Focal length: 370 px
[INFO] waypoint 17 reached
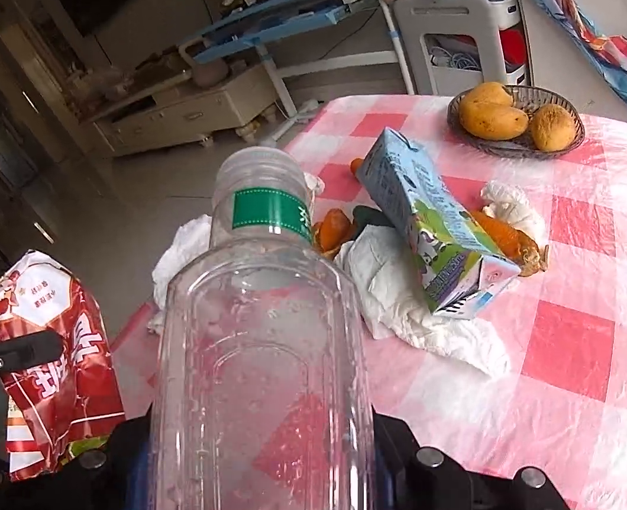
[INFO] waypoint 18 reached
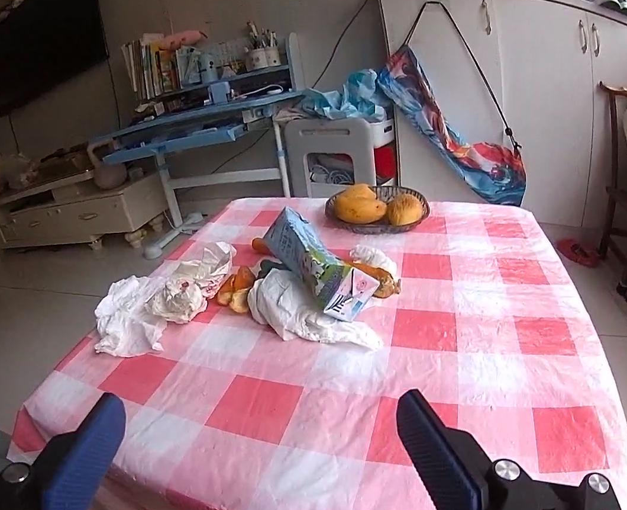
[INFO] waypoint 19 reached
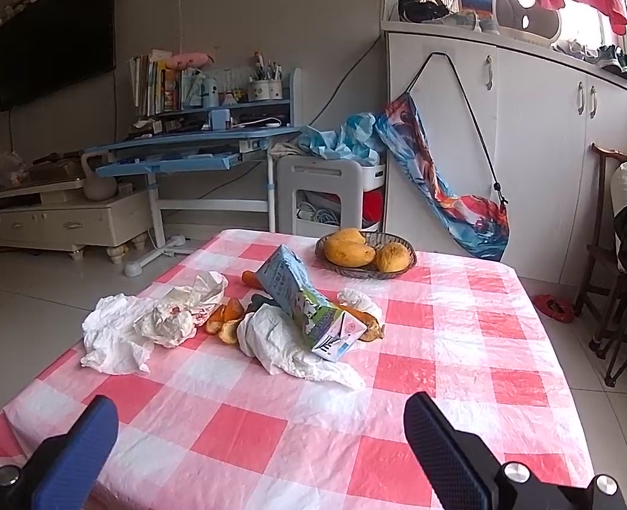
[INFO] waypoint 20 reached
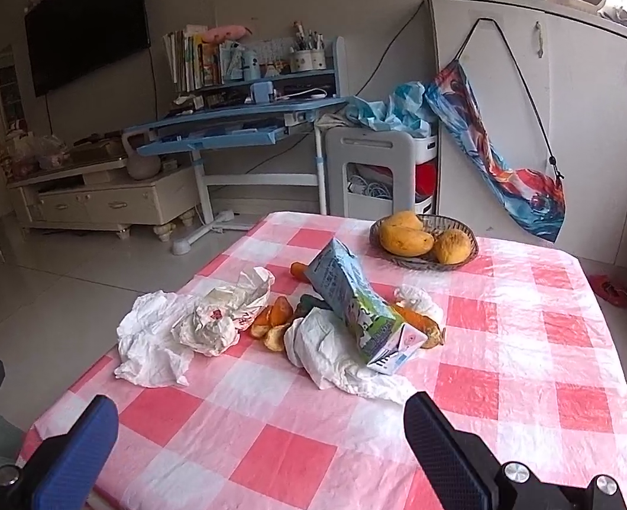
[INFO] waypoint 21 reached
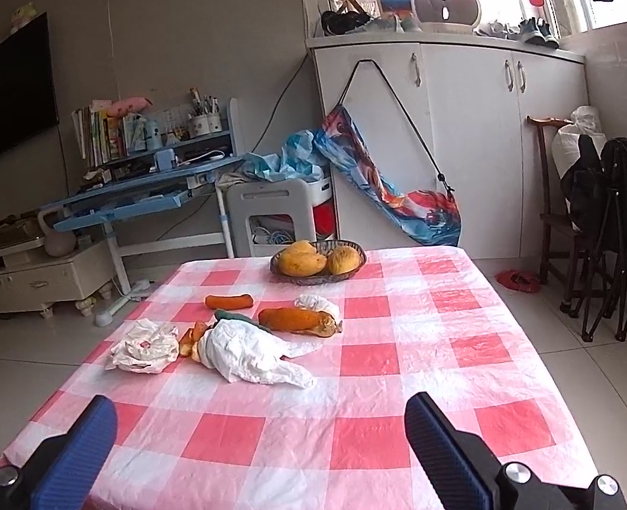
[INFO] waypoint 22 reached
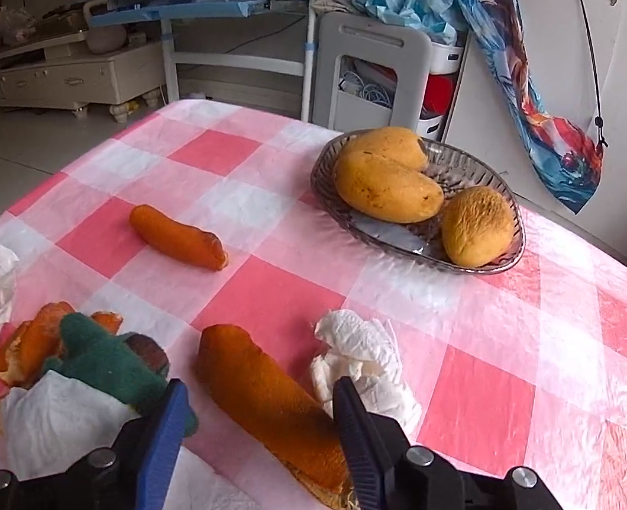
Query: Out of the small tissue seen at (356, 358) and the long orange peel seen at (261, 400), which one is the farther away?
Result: small tissue
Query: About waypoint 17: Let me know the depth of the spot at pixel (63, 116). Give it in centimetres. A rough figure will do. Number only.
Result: 320
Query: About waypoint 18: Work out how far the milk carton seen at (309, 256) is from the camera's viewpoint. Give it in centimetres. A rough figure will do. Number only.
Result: 30
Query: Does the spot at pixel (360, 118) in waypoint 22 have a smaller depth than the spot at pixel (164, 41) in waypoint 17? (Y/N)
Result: Y.
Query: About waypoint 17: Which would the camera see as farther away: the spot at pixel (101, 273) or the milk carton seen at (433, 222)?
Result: spot at pixel (101, 273)
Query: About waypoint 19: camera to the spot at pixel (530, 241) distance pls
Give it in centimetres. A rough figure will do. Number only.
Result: 126
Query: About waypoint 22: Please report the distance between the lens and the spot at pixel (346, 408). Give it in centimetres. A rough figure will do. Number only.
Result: 10
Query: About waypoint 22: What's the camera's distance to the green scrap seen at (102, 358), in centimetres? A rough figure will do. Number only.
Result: 11
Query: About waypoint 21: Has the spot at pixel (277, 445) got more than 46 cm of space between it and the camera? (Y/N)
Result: N.
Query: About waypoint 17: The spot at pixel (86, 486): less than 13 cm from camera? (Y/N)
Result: Y.
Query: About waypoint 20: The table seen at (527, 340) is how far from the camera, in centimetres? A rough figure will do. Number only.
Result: 31
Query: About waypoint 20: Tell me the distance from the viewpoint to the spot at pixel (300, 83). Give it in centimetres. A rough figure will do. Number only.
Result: 139
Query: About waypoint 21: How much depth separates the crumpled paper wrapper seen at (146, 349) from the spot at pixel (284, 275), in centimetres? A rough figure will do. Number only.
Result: 21
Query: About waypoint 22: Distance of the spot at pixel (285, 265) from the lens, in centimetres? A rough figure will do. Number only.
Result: 19
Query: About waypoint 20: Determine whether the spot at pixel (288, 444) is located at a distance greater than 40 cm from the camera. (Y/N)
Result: N.
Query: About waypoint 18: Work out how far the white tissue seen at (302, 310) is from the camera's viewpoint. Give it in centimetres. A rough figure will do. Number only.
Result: 31
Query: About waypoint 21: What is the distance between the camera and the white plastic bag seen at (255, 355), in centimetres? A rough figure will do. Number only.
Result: 33
